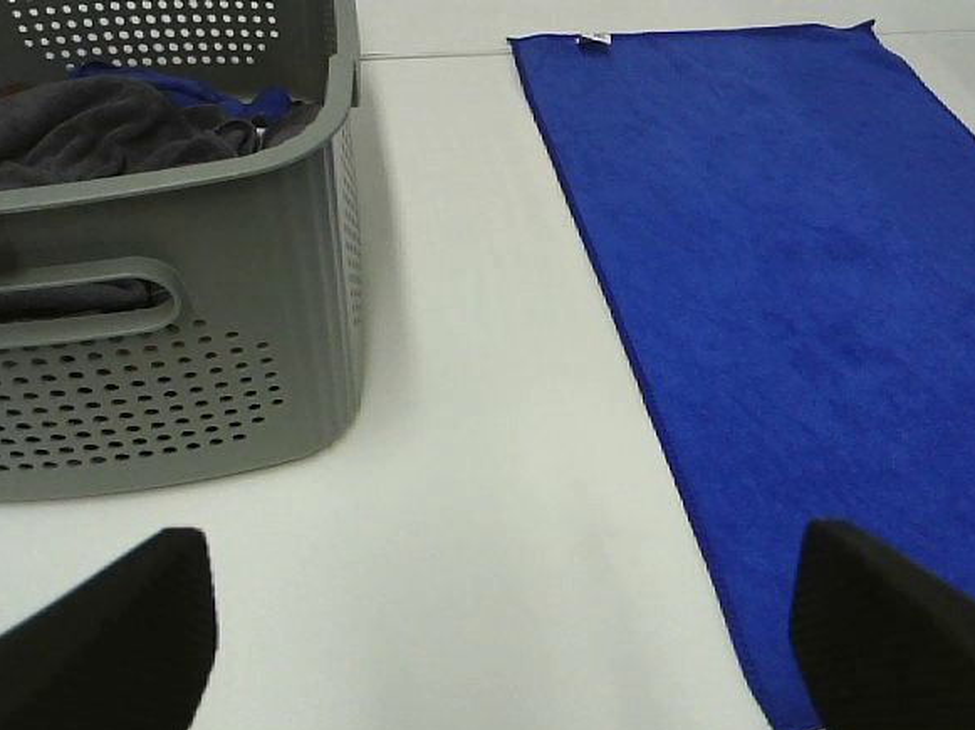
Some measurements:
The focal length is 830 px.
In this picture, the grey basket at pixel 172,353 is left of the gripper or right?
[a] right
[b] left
b
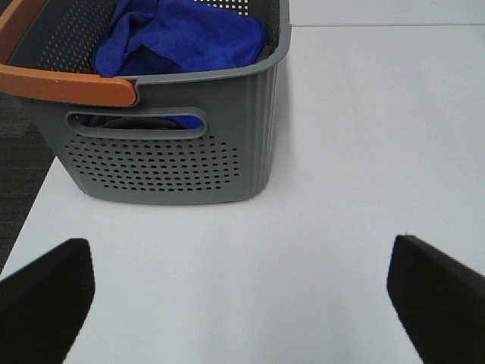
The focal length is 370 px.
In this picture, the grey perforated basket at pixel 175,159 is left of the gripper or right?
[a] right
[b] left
b
